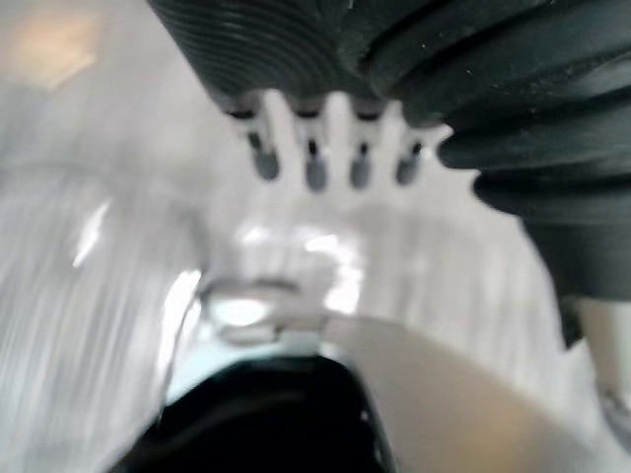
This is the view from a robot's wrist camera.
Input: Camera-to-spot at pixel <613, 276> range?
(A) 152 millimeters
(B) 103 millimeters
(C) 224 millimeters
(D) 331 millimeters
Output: B
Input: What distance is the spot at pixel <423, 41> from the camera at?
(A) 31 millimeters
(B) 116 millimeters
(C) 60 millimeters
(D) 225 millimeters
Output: C
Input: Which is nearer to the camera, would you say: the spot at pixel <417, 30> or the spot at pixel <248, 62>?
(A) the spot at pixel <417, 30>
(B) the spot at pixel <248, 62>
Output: A
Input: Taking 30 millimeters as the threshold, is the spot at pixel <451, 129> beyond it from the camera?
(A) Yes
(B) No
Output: A
